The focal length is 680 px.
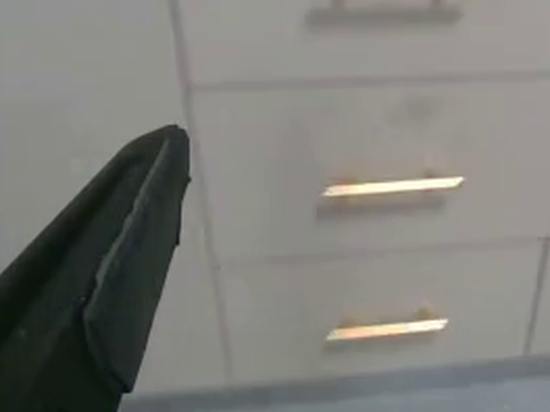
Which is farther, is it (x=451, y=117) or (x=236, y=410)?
(x=236, y=410)

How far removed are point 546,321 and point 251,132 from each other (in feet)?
1.72

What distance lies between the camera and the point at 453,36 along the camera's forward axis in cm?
66.4

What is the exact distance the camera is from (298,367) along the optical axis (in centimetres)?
97.8

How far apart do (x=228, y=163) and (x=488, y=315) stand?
0.43m

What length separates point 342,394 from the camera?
1.03 metres

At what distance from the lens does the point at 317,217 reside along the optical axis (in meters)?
0.81

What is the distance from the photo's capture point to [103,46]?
2.206 feet

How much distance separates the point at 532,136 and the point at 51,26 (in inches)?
20.02

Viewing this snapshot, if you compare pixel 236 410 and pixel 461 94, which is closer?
pixel 461 94

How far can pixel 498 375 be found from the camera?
102.0cm

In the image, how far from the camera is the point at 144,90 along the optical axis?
701mm

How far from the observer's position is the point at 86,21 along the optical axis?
25.82 inches

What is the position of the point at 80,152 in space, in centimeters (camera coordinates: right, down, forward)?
(-19.5, -5.6, 74.6)

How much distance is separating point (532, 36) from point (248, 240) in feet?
1.30

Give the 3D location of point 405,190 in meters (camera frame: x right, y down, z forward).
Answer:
(0.151, -0.018, 0.772)

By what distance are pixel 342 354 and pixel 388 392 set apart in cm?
11.9

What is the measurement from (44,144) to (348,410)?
0.56m

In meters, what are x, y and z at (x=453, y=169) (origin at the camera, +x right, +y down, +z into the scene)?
(0.207, -0.042, 0.769)

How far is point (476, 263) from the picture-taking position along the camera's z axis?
0.86 m
